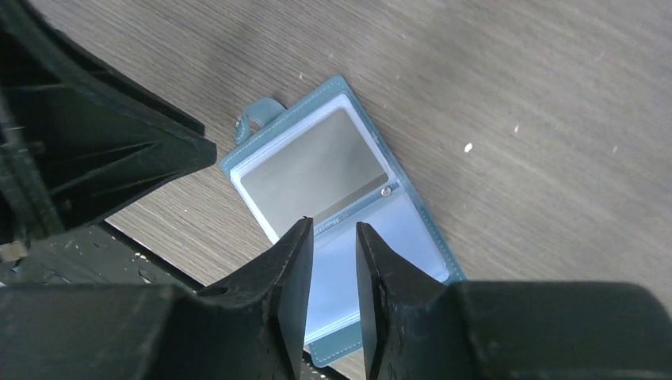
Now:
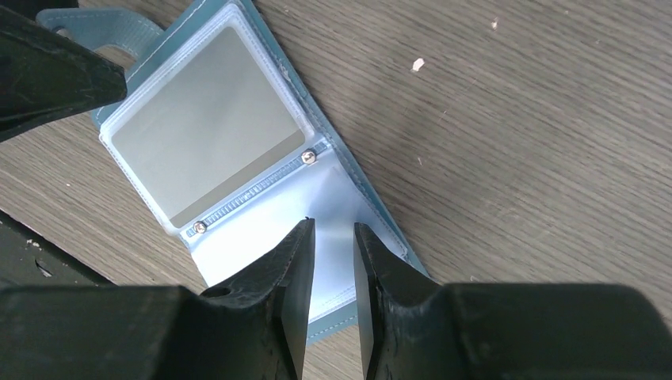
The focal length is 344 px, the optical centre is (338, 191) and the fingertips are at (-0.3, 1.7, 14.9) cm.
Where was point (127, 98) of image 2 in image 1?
[255, 152]
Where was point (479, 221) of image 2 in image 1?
[500, 246]
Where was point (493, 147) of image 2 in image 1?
[511, 200]
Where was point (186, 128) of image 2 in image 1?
[301, 172]
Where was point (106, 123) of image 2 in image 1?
[236, 168]
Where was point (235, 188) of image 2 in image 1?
[332, 214]
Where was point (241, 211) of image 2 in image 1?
[332, 231]
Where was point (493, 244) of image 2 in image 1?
[508, 261]
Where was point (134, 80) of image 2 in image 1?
[261, 140]
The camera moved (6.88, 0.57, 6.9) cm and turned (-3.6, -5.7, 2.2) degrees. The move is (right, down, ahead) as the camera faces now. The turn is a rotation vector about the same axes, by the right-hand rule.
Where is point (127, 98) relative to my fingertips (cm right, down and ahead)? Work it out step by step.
Same point in image 1: (255, 152)
Lens distortion: small
Corrected for the turn = (255, 152) rotated by (3.6, 5.7, -2.2) degrees = (288, 133)
Shift in x = 288 - 127 = 161 px
Pixels from centre = 288 - 338 = -50 px
Depth = (focal length · move right - pixels from centre · move ahead) / shift = (344 · 6.88 - (-50) · 6.9) / 161 = (2366.72 - (-345)) / 161 = 2711.72 / 161 = 16.8 cm
Right of the camera = (x - centre x) · depth / focal length = (127 - 338) · 16.8 / 344 = -10.3 cm
Down from the camera = (y - centre y) · depth / focal length = (98 - 191) · 16.8 / 344 = -4.5 cm
Offset = (right, down, depth) - fingertips = (-10.3, -4.5, 16.8) - (-0.3, 1.7, 14.9) = (-10.0, -6.2, 1.9) cm
Is that point where the fingertips would close? no
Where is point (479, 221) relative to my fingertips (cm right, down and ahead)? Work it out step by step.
Same point in image 1: (500, 246)
Lens distortion: small
Corrected for the turn = (500, 246) rotated by (3.6, 5.7, -2.2) degrees = (544, 219)
Shift in x = 544 - 479 = 65 px
Pixels from centre = 544 - 338 = 206 px
Depth = (focal length · move right - pixels from centre · move ahead) / shift = (344 · 6.88 - 206 · 6.9) / 65 = (2366.72 - 1421.4) / 65 = 945.32 / 65 = 14.5 cm
Right of the camera = (x - centre x) · depth / focal length = (479 - 338) · 14.5 / 344 = 5.9 cm
Down from the camera = (y - centre y) · depth / focal length = (221 - 191) · 14.5 / 344 = 1.3 cm
Offset = (right, down, depth) - fingertips = (5.9, 1.3, 14.5) - (-0.3, 1.7, 14.9) = (6.2, -0.4, -0.4) cm
Is that point where the fingertips would close? no
